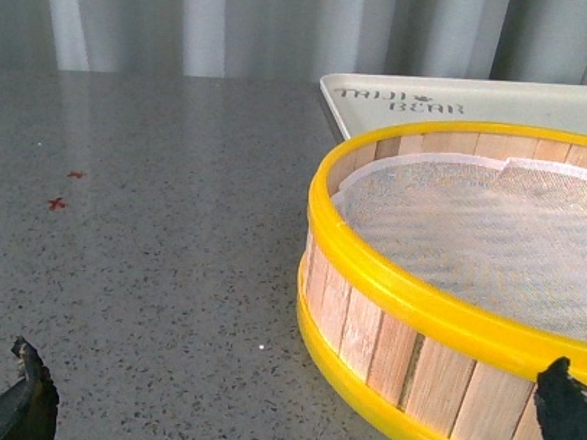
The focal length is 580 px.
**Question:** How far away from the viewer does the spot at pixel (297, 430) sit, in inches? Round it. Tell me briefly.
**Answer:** Measured from the camera, the spot at pixel (297, 430) is 9 inches away.

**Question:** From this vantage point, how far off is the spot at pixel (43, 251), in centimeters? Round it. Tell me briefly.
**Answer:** The spot at pixel (43, 251) lies at roughly 31 centimeters from the camera.

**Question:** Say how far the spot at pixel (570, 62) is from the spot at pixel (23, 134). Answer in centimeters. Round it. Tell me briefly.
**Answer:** From the spot at pixel (570, 62) to the spot at pixel (23, 134) it is 60 centimeters.

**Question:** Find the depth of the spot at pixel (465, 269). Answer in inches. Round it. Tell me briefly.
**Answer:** Seen from the camera, the spot at pixel (465, 269) lies at a depth of 11 inches.

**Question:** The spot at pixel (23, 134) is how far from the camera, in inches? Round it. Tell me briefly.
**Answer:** The camera is separated from the spot at pixel (23, 134) by 19 inches.

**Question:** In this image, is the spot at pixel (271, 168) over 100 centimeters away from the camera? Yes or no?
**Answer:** No.

